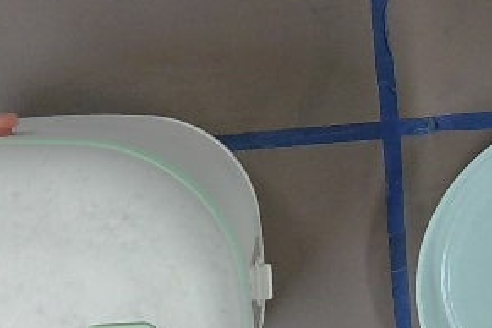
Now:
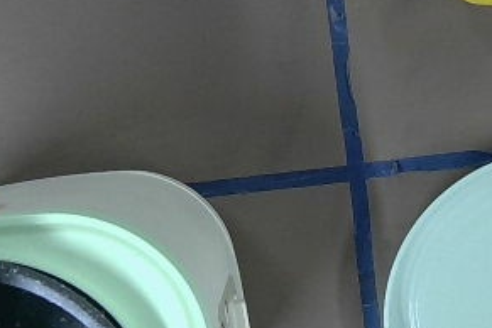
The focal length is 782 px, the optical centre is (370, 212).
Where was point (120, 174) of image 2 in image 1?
[145, 119]
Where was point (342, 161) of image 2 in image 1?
[376, 116]
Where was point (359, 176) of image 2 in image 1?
[393, 133]
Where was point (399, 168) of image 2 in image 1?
[436, 125]
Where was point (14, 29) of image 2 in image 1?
out of view
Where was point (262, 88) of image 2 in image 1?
[295, 36]
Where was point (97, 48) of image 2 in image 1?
out of view
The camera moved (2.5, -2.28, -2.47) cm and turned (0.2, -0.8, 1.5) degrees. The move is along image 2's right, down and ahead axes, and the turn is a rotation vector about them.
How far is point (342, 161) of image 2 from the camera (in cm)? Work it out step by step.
Match in image 1: (376, 116)
Lens distortion: small
Without the rotation = (376, 116) rotated by (-0.2, 0.8, -1.5) degrees = (384, 118)
Shift in y = 118 - 161 = -43 px
Pixels from centre = 118 - 212 = -94 px
Depth = (focal length * move down - pixels from centre * move ahead) / shift = (782 * (-2.28) - (-94) * (-2.47)) / (-43) = (-1782.96 - 232.18) / (-43) = -2015.14 / (-43) = 46.9 cm
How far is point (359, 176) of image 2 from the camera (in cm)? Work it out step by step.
Match in image 1: (393, 133)
Lens distortion: small
Without the rotation = (393, 133) rotated by (-0.2, 0.8, -1.5) degrees = (402, 135)
Shift in x = 402 - 359 = 43 px
Pixels from centre = 402 - 370 = 32 px
Depth = (focal length * move right - pixels from centre * move ahead) / shift = (782 * 2.5 - 32 * (-2.47)) / 43 = (1955 - (-79.04)) / 43 = 2034.04 / 43 = 47.3 cm
